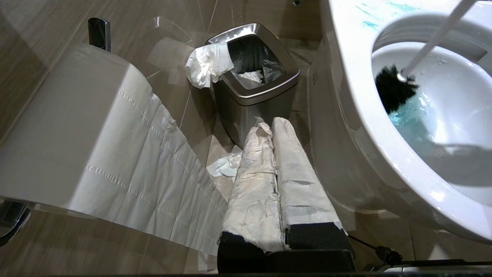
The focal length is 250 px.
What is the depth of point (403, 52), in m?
0.530
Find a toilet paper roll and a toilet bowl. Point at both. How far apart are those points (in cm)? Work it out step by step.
Toilet paper roll: pixel (98, 157), depth ≈ 14.7 cm
Toilet bowl: pixel (404, 162), depth ≈ 34.6 cm
Gap across the image ≈ 30.4 cm
Depth gap = 34.6 - 14.7 = 19.9 cm
Total distance = sqrt(gap across the image^2 + depth gap^2) = sqrt(30.4^2 + 19.9^2) = 36.3 cm
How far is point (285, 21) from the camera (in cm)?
109.3
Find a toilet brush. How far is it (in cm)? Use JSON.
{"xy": [397, 87], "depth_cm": 56.5}
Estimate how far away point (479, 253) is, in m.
0.673
